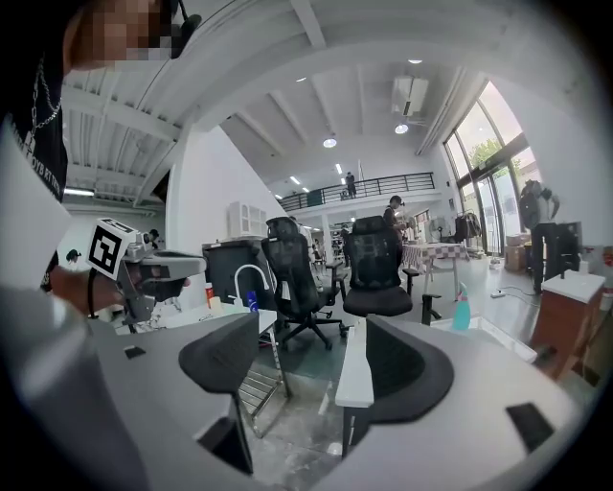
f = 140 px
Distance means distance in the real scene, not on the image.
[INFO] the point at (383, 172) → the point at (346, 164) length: 1742 millimeters
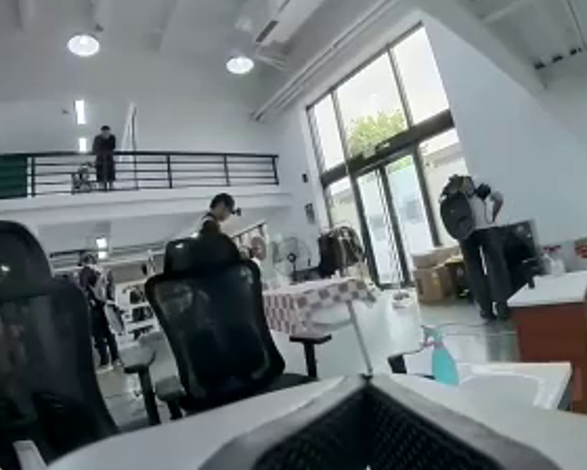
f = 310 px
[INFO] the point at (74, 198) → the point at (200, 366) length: 5393 millimeters
